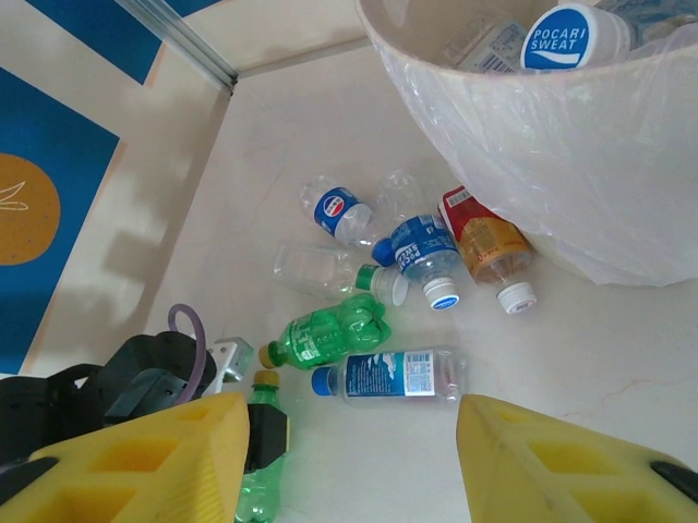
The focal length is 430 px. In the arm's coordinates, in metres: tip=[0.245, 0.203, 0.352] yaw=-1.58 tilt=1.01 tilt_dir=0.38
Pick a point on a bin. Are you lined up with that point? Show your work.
Bin: at (524, 163)
Spot straight below the gripper: (558, 447)
Offset right in the picture ≈ 0.038 m, after correcting for the viewing angle (in raw pixels, the point is left of the landing spot)
Offset up in the picture ≈ 0.096 m
Picture right, in the arm's axes = (cos(yaw), sin(yaw)) = (cos(-1.58), sin(-1.58)) = (-0.009, -1.000)
Picture up, in the arm's axes = (-sin(yaw), cos(yaw)) = (1.000, -0.009)
Move = offset right * picture right + offset up * picture up = 0.038 * (-0.009, -1.000) + 0.096 * (1.000, -0.009) = (0.096, -0.039) m
New position = tip + move = (0.245, 0.203) + (0.096, -0.039) = (0.341, 0.164) m
Length of the move = sqrt(0.096^2 + (-0.039)^2) = 0.104 m
Lined up (within 0.02 m)? 0.104 >= 0.02, so no
